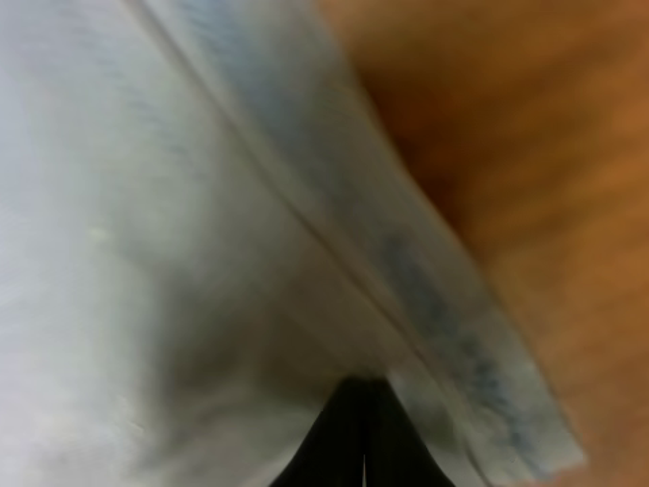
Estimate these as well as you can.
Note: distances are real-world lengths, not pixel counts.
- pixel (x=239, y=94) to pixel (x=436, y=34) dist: 3.5 cm
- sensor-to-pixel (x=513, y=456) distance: 9.9 cm
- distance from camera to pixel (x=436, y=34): 7.3 cm
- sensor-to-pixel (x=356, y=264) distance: 8.6 cm
